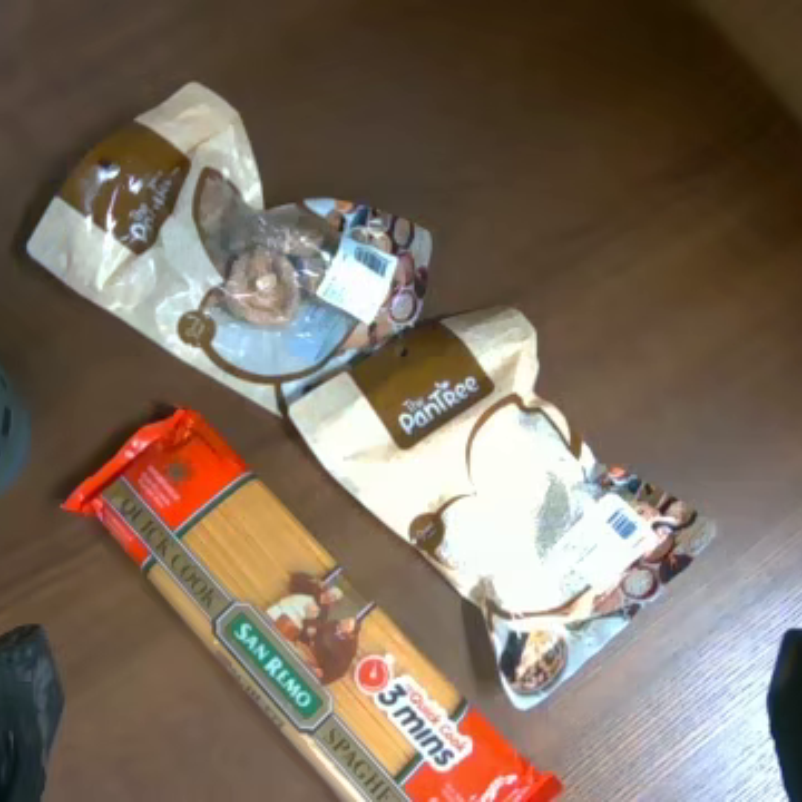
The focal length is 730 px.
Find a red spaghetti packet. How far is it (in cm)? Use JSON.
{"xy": [362, 702], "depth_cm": 39.2}
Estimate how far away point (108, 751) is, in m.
0.409
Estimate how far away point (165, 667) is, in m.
0.422
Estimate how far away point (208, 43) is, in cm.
53.7
